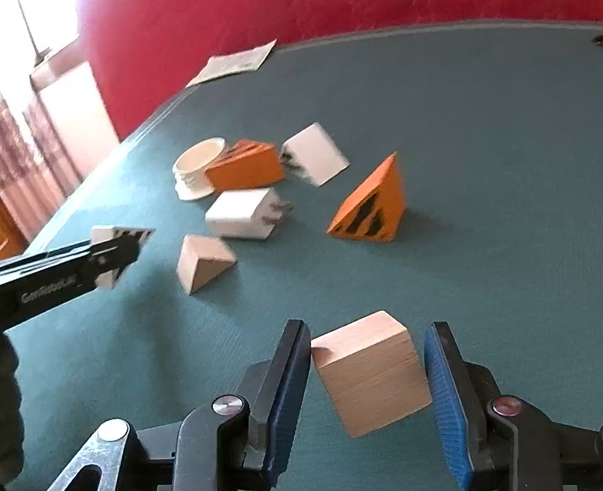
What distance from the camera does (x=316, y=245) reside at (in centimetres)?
23.0

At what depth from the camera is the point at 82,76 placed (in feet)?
4.653

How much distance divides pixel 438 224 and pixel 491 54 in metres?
0.282

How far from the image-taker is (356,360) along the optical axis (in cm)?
10.8

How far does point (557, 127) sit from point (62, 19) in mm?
1932

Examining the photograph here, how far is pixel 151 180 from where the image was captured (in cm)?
37.9

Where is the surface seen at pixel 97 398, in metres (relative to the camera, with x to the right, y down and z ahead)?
(-0.125, 0.090, 0.198)

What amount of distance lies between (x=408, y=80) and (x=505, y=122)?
13.4cm

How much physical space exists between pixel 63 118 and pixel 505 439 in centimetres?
213.8

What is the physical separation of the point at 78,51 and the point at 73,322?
1587mm

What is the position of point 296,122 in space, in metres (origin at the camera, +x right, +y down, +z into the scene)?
(-0.007, -0.117, 0.361)

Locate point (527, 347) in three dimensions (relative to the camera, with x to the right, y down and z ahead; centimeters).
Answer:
(9.3, 4.4, 14.0)

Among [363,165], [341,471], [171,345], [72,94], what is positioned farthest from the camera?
[72,94]

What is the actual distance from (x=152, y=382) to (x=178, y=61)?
0.719 metres

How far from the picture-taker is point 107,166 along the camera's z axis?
0.464 m

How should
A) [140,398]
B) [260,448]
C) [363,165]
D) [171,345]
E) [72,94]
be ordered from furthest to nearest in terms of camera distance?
1. [72,94]
2. [363,165]
3. [171,345]
4. [140,398]
5. [260,448]

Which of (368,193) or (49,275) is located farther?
(368,193)

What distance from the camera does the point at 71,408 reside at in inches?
7.82

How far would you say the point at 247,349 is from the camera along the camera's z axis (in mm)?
192

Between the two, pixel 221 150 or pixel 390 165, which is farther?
pixel 221 150

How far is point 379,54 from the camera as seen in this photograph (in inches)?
17.31

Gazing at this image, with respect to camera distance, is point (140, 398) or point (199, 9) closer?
point (140, 398)

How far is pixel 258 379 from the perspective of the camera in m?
0.090
